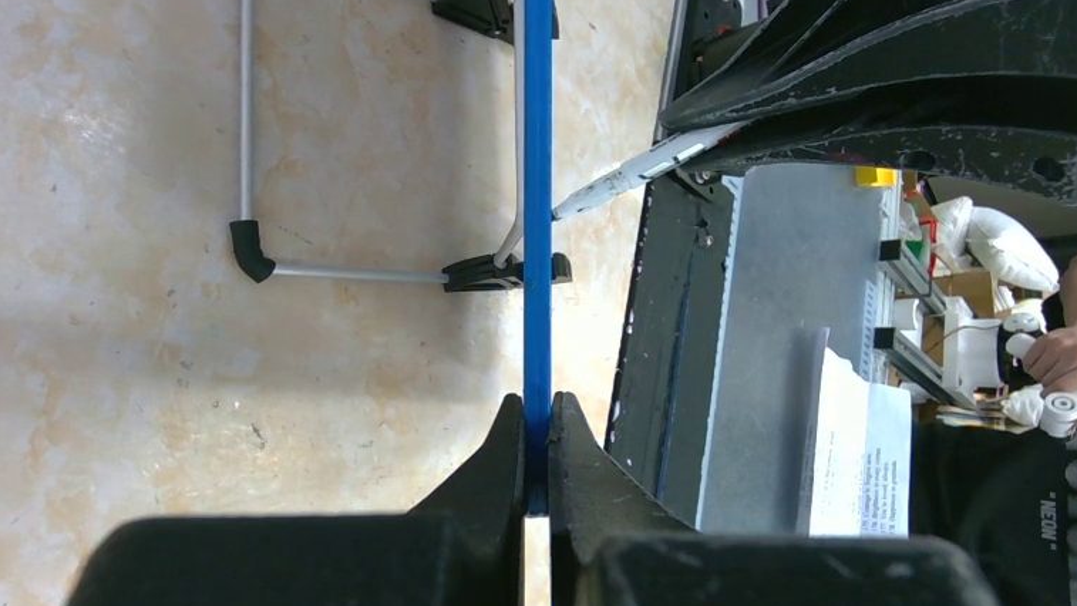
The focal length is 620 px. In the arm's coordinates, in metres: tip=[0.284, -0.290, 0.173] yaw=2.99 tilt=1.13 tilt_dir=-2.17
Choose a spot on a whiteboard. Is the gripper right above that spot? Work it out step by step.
Whiteboard: pixel (538, 201)
Going straight down, the gripper lands at: (292, 396)
Offset right in the image ≈ -0.016 m, ignoring height (the point only appears right of the landing spot because of the viewpoint)
Offset up in the image ≈ 0.045 m
Image right, in the arm's axes = (cos(yaw), sin(yaw)) = (cos(2.99), sin(2.99)) = (-0.989, 0.151)
Image up, in the arm's axes = (-sin(yaw), cos(yaw)) = (-0.151, -0.989)
Move = offset right × image right + offset up × image up = -0.016 × (-0.989, 0.151) + 0.045 × (-0.151, -0.989) = (0.009, -0.047) m
Goal = tip + move = (0.284, -0.290) + (0.009, -0.047) = (0.293, -0.337) m
Length of the move = √(0.009² + (-0.047)²) = 0.048 m
Lined up (within 0.02 m)? 0.048 ≥ 0.02, so no
